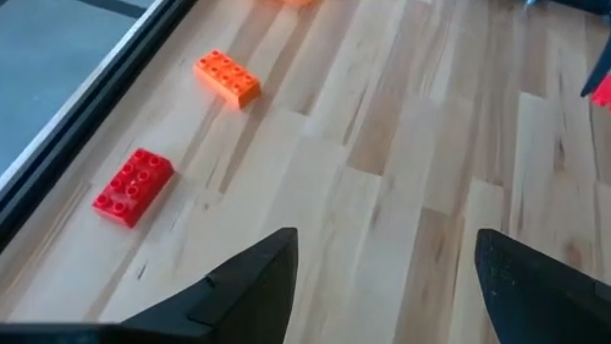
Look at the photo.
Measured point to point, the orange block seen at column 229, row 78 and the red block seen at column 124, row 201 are 15.2 cm apart.
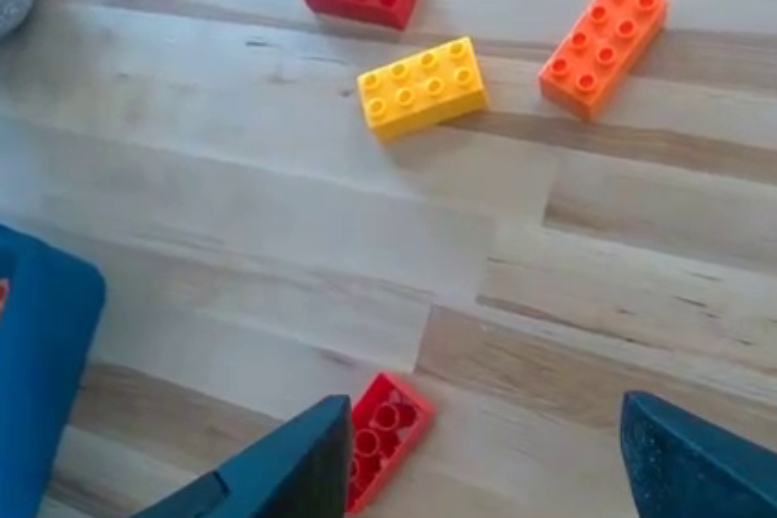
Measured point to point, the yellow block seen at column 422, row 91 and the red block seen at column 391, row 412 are 16.7 cm apart.
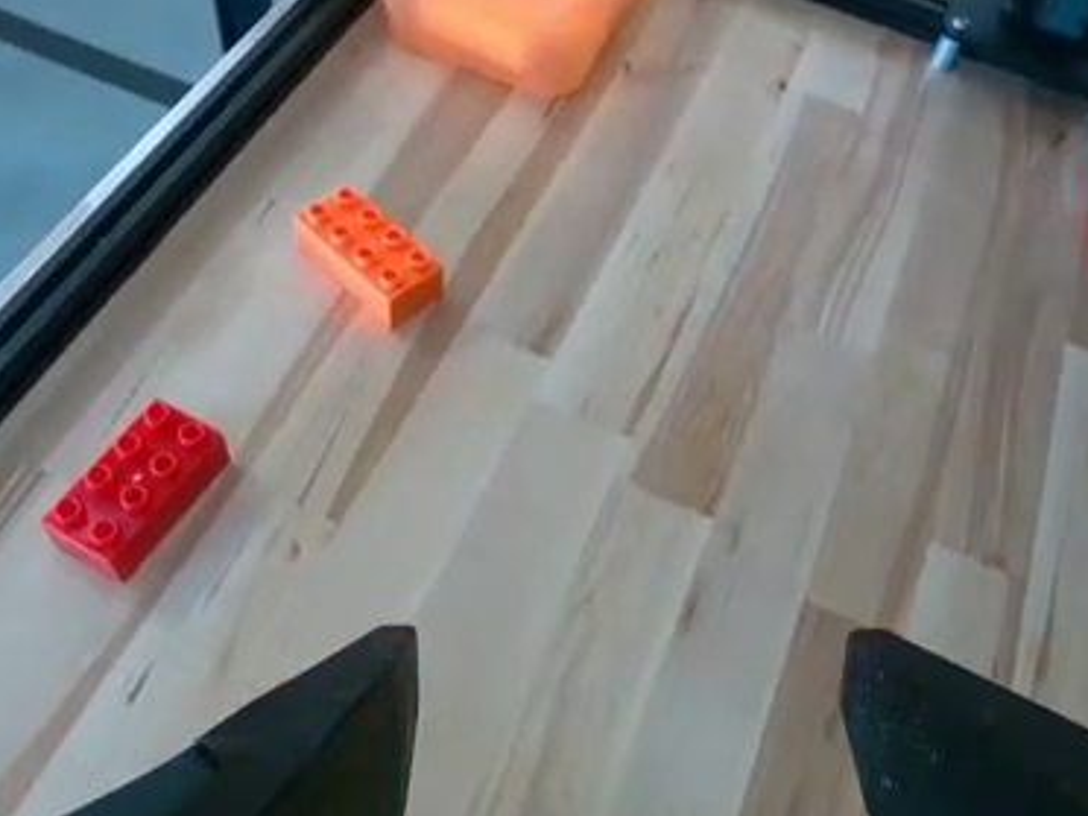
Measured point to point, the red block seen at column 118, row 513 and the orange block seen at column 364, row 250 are 15.0 cm apart.
